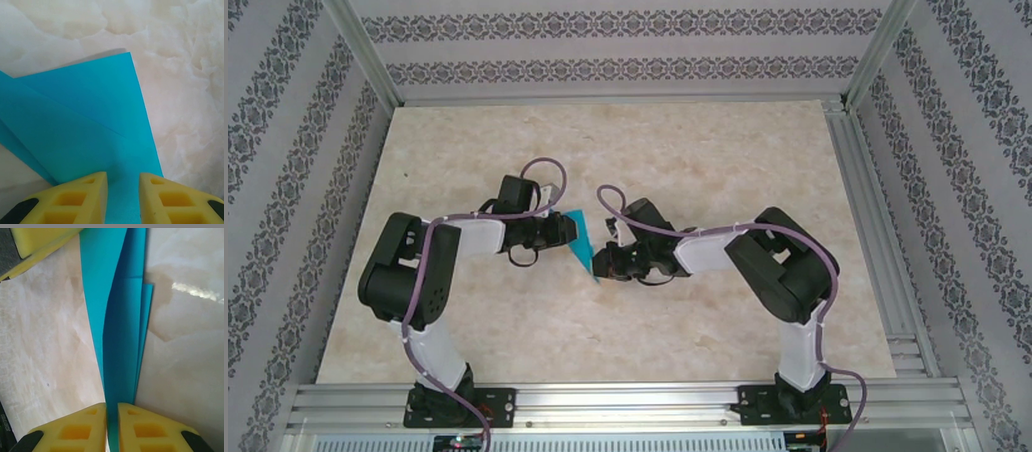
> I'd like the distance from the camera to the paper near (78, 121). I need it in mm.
It's roughly 86 millimeters from the lens.
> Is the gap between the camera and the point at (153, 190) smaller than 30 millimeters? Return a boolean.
False
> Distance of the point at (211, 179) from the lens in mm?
The point at (211, 179) sits about 152 millimeters away.
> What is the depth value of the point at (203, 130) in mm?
Estimated at 143 millimeters.
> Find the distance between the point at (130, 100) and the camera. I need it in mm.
Around 101 millimeters.
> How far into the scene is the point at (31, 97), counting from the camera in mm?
Depth: 75 millimeters.
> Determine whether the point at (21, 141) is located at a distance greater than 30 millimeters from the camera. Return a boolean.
True
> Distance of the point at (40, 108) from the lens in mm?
77 millimeters from the camera.
